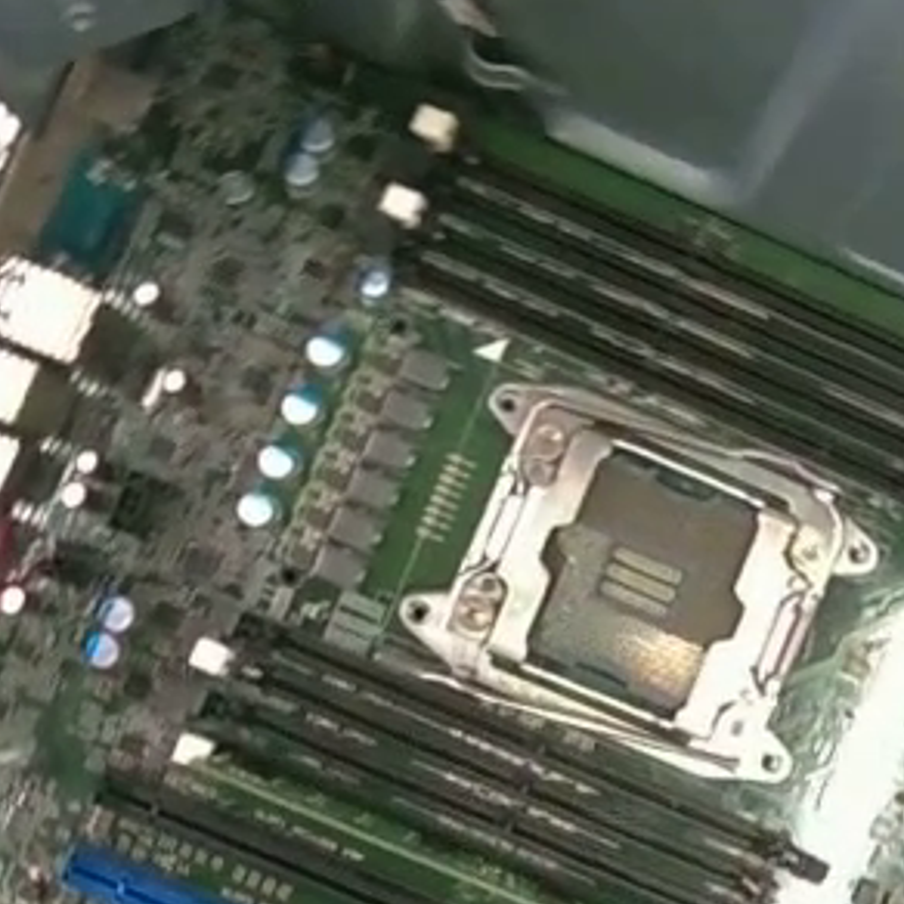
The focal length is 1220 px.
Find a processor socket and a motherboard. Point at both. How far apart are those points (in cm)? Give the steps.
Processor socket: pixel (645, 577), depth: about 30.0 cm
Motherboard: pixel (549, 599), depth: about 29.8 cm
Offset across the image: about 2.4 cm
Depth offset = 30.0 - 29.8 = 0.2 cm
Distance = sqrt(offset across the image^2 + depth offset^2) = sqrt(2.4^2 + 0.2^2) = 2.4 cm
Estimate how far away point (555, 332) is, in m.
0.299
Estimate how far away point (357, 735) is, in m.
0.298
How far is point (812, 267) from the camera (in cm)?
30.5
